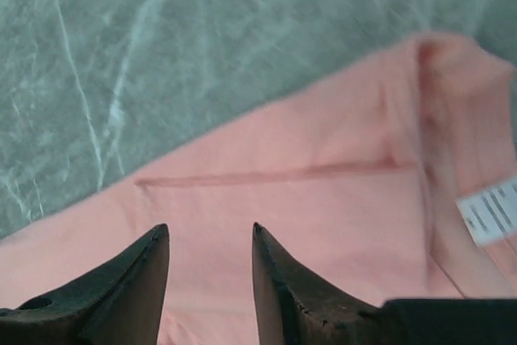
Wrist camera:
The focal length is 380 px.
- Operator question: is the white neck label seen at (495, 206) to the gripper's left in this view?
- no
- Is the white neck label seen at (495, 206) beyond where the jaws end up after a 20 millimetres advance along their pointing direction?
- yes
